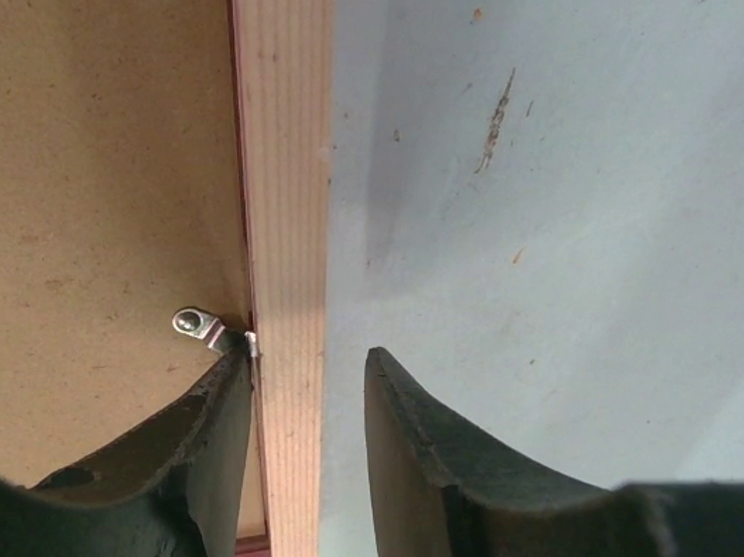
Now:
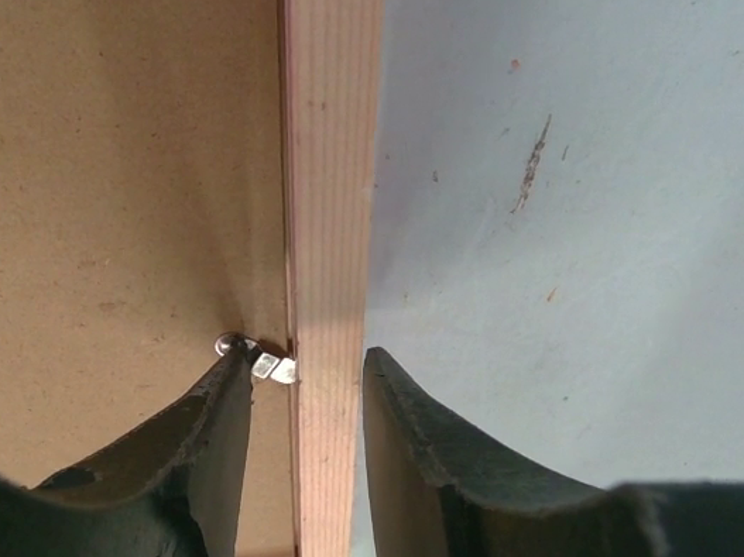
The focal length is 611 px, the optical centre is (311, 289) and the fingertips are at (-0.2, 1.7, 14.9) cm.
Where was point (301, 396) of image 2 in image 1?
[263, 370]
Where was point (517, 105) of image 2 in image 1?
[480, 58]
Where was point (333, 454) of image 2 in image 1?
[299, 428]
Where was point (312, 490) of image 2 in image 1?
[279, 465]
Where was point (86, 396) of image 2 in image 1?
[37, 381]
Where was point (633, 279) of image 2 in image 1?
[597, 239]
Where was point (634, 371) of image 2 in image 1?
[599, 332]
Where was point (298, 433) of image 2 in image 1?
[262, 408]
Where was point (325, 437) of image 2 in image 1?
[290, 412]
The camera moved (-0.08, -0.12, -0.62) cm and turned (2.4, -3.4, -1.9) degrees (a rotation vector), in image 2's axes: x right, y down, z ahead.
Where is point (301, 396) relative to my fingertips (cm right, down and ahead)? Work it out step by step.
In image 1: (263, 370)
Lens distortion: small
With the camera's turn undone = (263, 370) rotated by (-2.4, 3.4, 1.9) degrees = (296, 395)
Shift in x = 296 − 301 = -5 px, too small to triangulate
Depth ≈ 14.7 cm
Right of the camera = (x − centre x) × depth ÷ focal length = (301 − 311) × 14.7 ÷ 611 = -0.2 cm
Down from the camera = (y − centre y) × depth ÷ focal length = (396 − 289) × 14.7 ÷ 611 = 2.6 cm
From the fingertips = (right, down, depth) − fingertips = (-0.2, 2.6, 14.7) − (-0.2, 1.7, 14.9) = (0.0, 0.9, -0.2) cm
Would the fingertips close on that exact spot? yes
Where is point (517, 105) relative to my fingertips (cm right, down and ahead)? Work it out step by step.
In image 1: (480, 58)
Lens distortion: small
With the camera's turn undone = (480, 58) rotated by (-2.4, 3.4, 1.9) degrees = (524, 89)
Shift in y = 89 − 105 = -16 px
Pixels from centre = 89 − 289 = -200 px
Depth = (focal length × move down − pixels from centre × move ahead) ÷ shift = (611 × (-0.12) − (-200) × (-0.62)) ÷ (-16) = (-73.32 − 124) ÷ (-16) = -197.32 ÷ (-16) = 12.3 cm
Right of the camera = (x − centre x) × depth ÷ focal length = (517 − 311) × 12.3 ÷ 611 = 4.1 cm
Down from the camera = (y − centre y) × depth ÷ focal length = (105 − 289) × 12.3 ÷ 611 = -3.7 cm
From the fingertips = (right, down, depth) − fingertips = (4.1, -3.7, 12.3) − (-0.2, 1.7, 14.9) = (4.3, -5.4, -2.6) cm
Would the fingertips close on that exact spot? no
